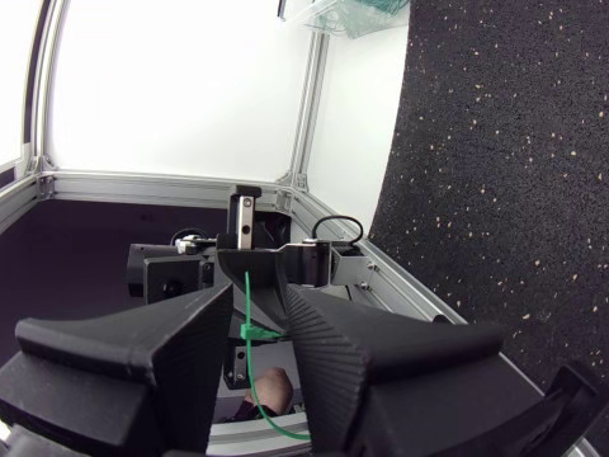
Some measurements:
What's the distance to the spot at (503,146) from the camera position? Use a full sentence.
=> The distance between the lens and the spot at (503,146) is 281 millimetres.
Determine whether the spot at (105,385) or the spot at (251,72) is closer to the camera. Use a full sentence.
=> Weighing the spot at (105,385) against the spot at (251,72) for camera distance, the nearer is the spot at (105,385).
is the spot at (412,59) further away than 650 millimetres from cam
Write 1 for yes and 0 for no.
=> 0
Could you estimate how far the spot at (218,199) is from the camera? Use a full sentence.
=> The distance from the camera to the spot at (218,199) is 755 millimetres.
